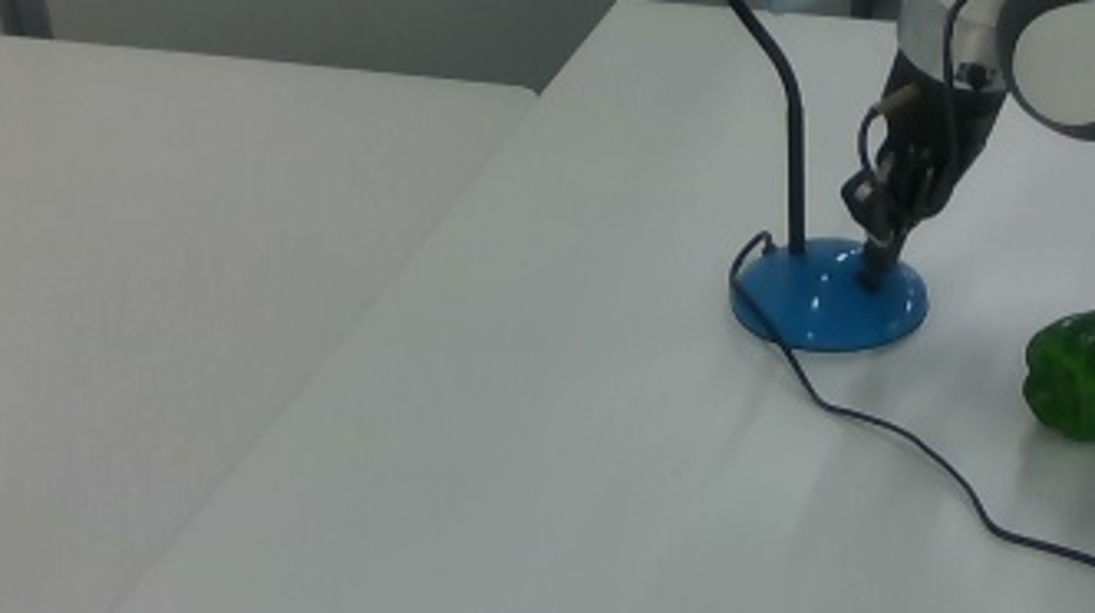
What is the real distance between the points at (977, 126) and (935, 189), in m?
0.079
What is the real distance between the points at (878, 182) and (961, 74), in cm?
9.8
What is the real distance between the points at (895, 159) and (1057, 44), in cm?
22.4
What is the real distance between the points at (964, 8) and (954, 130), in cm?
9.1
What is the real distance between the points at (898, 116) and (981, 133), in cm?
5.3
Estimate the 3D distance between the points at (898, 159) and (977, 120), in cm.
5.6
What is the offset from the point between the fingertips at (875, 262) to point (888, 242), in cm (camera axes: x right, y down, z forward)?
0.5, -1.0, -2.7
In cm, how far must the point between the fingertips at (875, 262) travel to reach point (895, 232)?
4.8
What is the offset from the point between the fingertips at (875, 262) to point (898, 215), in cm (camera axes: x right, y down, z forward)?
0.8, -2.3, -5.7
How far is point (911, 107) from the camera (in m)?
1.248
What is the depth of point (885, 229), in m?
1.322
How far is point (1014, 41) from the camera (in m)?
1.086
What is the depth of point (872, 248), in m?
1.362
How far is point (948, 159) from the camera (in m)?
1.307
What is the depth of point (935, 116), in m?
1.244
